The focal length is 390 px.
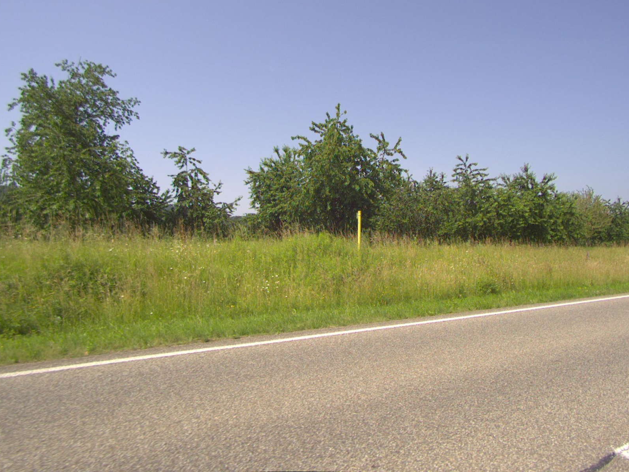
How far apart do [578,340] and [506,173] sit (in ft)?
108

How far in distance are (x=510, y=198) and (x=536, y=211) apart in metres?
5.92

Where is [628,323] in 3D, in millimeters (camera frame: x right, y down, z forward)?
(5792, 1563, 7390)

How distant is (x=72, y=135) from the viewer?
2051 centimetres

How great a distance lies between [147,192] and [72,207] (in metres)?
17.8

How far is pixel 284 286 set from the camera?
9530 mm

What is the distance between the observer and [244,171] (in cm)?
2841

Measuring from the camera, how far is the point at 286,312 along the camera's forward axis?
25.1 feet

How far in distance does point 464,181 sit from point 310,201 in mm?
15178

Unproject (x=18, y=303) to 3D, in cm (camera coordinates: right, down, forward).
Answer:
(-500, 109, 632)

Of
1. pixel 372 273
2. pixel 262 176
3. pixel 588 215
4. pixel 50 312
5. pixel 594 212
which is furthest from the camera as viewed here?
pixel 588 215

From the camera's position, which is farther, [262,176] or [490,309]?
[262,176]

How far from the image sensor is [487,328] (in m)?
6.76

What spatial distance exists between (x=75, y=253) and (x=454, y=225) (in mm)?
27630

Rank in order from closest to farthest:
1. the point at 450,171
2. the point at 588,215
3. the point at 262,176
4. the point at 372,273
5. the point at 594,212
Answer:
1. the point at 372,273
2. the point at 262,176
3. the point at 450,171
4. the point at 594,212
5. the point at 588,215

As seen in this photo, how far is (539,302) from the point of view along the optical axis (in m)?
9.59

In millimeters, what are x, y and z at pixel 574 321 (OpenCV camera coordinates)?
(4862, 1550, 7436)

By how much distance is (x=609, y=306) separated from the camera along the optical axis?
30.4 feet

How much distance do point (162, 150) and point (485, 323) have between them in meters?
23.6

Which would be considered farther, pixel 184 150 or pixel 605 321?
pixel 184 150

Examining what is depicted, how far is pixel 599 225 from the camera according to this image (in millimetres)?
51510

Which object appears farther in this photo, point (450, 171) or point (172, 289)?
point (450, 171)

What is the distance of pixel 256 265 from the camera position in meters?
10.4
